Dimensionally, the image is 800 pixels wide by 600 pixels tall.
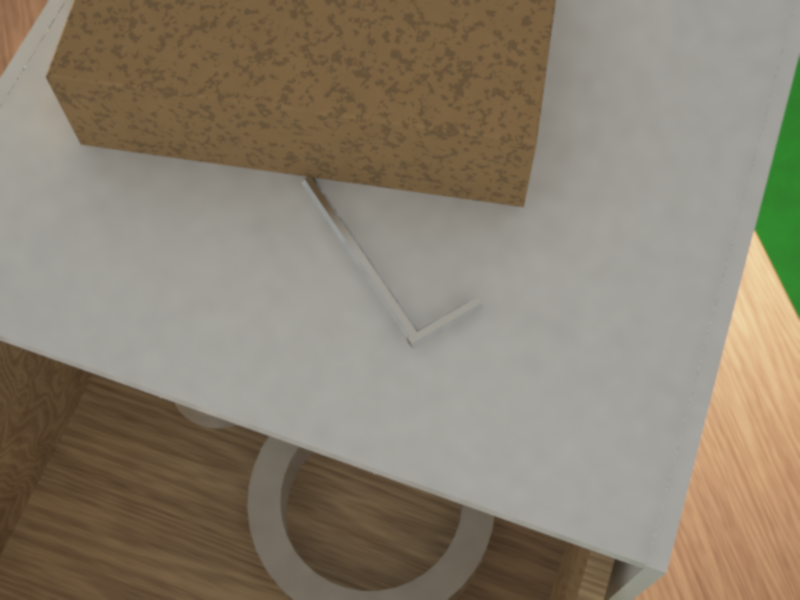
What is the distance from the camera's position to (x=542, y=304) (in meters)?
0.339

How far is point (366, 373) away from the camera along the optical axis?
0.330m

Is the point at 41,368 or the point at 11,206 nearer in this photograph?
the point at 11,206

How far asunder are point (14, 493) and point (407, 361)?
0.213 m

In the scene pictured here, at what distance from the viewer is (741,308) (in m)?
1.008

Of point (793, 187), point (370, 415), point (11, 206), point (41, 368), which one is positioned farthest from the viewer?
point (793, 187)

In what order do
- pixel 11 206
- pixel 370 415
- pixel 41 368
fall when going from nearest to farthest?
pixel 370 415, pixel 11 206, pixel 41 368

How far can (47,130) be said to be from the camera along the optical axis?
1.208 ft

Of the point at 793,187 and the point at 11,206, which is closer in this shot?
the point at 11,206

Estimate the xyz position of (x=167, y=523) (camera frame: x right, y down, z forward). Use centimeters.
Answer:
(-10.1, 9.7, 46.1)

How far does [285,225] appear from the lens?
352 millimetres

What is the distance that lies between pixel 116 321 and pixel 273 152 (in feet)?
0.245

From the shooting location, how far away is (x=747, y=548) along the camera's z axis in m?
0.915

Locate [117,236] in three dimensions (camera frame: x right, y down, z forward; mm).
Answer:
(-94, -21, 351)

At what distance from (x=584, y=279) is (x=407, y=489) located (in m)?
0.163

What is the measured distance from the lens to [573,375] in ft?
1.081

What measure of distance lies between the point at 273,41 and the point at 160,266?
0.267ft

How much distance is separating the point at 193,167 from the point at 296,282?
5.7cm

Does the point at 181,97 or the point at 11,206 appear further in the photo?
the point at 11,206

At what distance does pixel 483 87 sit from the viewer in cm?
32.5

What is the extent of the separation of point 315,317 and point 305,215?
0.123ft

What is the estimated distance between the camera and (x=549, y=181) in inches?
14.10

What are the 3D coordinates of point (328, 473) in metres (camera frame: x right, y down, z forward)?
(-0.032, 0.077, 0.470)
